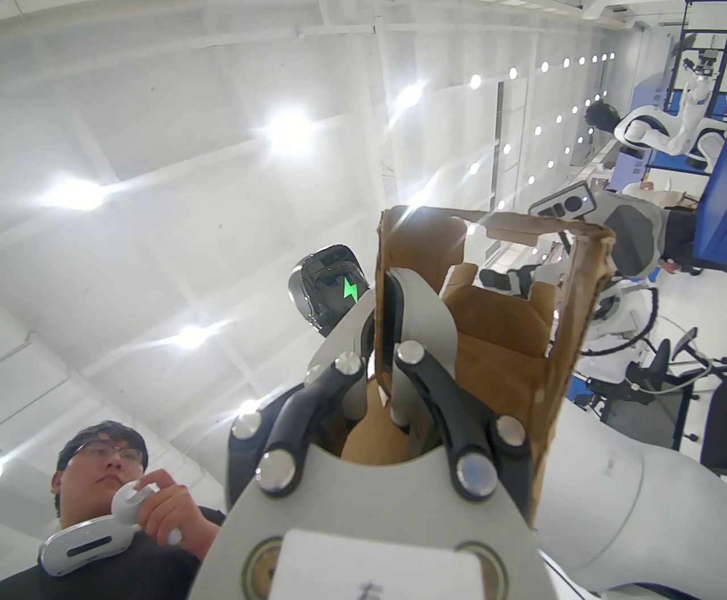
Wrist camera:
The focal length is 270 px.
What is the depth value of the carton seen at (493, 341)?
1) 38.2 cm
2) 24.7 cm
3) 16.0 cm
3
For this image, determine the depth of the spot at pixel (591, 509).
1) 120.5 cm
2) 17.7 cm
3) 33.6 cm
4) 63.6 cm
3
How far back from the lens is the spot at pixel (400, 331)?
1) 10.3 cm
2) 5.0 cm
1
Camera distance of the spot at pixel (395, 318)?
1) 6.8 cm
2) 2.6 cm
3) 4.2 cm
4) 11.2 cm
4
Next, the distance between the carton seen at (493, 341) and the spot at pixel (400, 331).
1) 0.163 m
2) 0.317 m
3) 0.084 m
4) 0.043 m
3
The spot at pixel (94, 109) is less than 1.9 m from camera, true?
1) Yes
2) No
2
